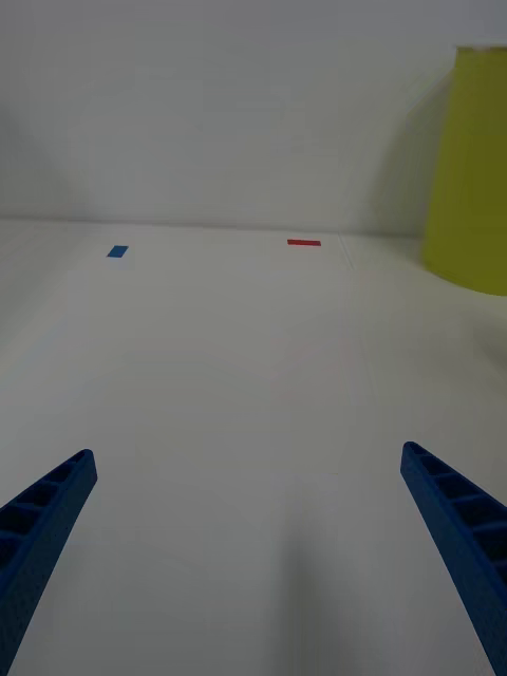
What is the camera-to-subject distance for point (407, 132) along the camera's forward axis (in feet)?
1.710

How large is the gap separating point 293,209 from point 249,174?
7.7 centimetres

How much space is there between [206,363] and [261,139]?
1.107ft

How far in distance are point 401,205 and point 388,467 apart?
0.435 m

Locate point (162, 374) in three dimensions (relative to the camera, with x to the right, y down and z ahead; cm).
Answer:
(-7.0, 2.7, 32.4)

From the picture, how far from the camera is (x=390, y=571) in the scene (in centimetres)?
20.5

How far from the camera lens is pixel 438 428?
0.288 meters

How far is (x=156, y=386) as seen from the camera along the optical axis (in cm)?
31.2

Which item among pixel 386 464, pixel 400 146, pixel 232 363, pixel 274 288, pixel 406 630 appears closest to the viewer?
pixel 406 630

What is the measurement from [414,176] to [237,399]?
1.405 feet

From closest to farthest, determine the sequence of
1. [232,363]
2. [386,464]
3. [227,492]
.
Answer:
[227,492] → [386,464] → [232,363]

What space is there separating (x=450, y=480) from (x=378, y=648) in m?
0.105

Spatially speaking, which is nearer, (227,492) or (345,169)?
(227,492)

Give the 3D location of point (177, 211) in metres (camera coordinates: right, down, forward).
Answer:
(-0.105, -0.181, 0.585)

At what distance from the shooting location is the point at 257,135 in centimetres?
52.4

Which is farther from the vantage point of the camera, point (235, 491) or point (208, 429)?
point (208, 429)

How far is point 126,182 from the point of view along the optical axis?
560 mm

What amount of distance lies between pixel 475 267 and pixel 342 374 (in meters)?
0.238

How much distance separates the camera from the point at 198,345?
358 mm

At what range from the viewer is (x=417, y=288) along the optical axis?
0.465 m

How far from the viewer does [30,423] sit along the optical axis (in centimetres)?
27.6

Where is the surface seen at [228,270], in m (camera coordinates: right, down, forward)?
(-0.027, -0.080, 0.483)

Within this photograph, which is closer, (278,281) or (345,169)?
(278,281)
